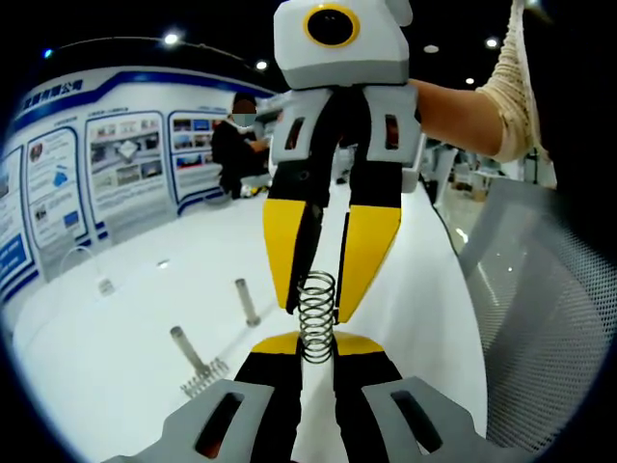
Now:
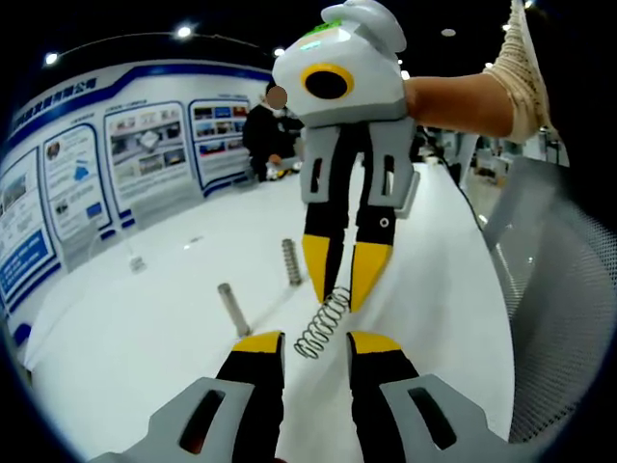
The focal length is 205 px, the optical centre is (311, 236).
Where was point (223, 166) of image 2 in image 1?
[199, 180]
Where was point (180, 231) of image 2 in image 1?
[150, 251]
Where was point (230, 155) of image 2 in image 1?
[207, 170]
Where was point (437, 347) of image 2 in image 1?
hidden
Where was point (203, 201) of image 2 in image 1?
[177, 216]
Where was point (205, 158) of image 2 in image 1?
[182, 172]
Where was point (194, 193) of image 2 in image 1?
[169, 207]
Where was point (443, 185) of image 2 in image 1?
[420, 206]
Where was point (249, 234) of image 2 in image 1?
[214, 260]
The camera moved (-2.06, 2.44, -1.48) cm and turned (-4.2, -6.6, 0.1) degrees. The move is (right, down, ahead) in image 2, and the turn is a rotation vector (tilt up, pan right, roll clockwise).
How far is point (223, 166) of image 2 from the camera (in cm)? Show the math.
Match in image 1: (199, 180)
Lens distortion: too large to triangulate
Estimated depth ~ 227.3 cm
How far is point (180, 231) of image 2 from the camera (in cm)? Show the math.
Match in image 1: (150, 251)
Lens distortion: too large to triangulate
Estimated depth ~ 56.1 cm
